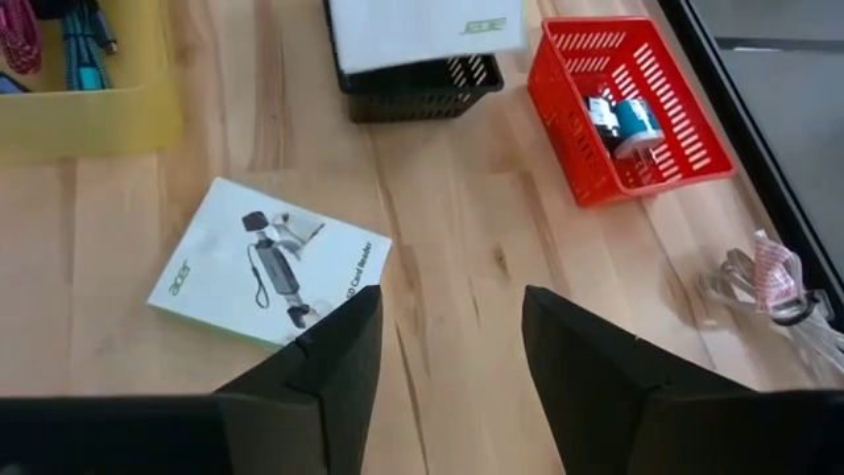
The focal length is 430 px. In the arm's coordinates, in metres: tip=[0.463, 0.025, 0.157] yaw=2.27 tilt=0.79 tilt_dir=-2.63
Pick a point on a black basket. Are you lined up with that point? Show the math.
Black basket: at (421, 77)
Spot straight below the gripper: (386, 373)
Gap right in the picture: about 0.020 m
Gap up in the picture: about 0.225 m
Picture right, in the arm's axes = (cos(yaw), sin(yaw)) = (cos(2.27), sin(2.27)) = (-0.644, 0.765)
Picture up, in the arm's axes = (-sin(yaw), cos(yaw)) = (-0.765, -0.644)
Move = gap right * picture right + gap up * picture up = 0.020 * (-0.644, 0.765) + 0.225 * (-0.765, -0.644) = (-0.185, -0.130) m
Goal = tip + move = (0.463, 0.025) + (-0.185, -0.130) = (0.278, -0.105) m
Length of the move = sqrt((-0.185)^2 + (-0.130)^2) = 0.226 m
Lined up (within 0.02 m)? 0.226 >= 0.02, so no
